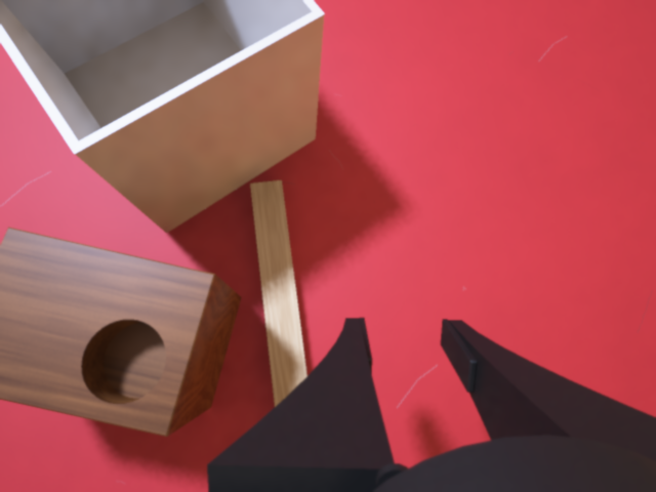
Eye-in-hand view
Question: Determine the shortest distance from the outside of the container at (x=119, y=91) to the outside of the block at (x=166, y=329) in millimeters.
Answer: about 25 millimetres

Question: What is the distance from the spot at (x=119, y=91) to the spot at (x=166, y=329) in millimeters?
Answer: about 166 millimetres

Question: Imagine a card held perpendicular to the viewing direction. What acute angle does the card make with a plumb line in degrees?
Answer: about 75 degrees

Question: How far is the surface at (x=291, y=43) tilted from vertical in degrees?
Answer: about 0 degrees

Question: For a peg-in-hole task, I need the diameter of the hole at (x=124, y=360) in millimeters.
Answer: about 28 millimetres

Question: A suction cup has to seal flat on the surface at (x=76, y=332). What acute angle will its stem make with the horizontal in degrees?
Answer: about 90 degrees

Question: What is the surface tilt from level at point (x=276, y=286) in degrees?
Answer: about 0 degrees

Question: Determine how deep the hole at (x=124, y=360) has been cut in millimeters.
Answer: about 16 millimetres

